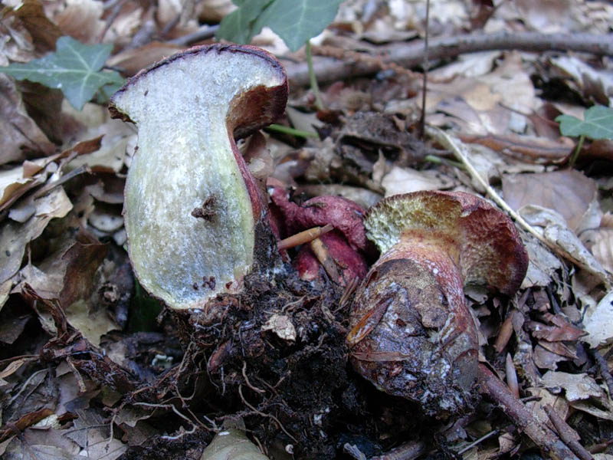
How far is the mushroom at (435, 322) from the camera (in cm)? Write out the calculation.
Opposite edges: (437, 191), (437, 414)
Actual size ≈ 10.7 cm
Size in the image = 414 − 191 = 223 px
Focal length ≈ 800 px
Distance = focal length × actual size ÷ size in the image = 800 × 10.7 ÷ 223 = 38.4 cm
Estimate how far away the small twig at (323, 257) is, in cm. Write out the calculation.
Opposite edges: (313, 240), (340, 282)
Actual size ≈ 2.6 cm
Size in the image = √((340 − 313)² + (282 − 240)²) = 50 px
Distance = focal length × actual size ÷ size in the image = 800 × 2.6 ÷ 50 = 41.6 cm
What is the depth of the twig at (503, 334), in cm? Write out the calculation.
Opposite edges: (513, 311), (496, 353)
Actual size ≈ 2.3 cm
Size in the image = √((513 − 496)² + (353 − 311)²) = 45 px
Distance = focal length × actual size ÷ size in the image = 800 × 2.3 ÷ 45 = 40.9 cm
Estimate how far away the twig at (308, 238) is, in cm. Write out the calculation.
Opposite edges: (277, 247), (333, 227)
Actual size ≈ 3.0 cm
Size in the image = √((333 − 277)² + (247 − 227)²) = 59 px
Distance = focal length × actual size ÷ size in the image = 800 × 3.0 ÷ 59 = 40.7 cm
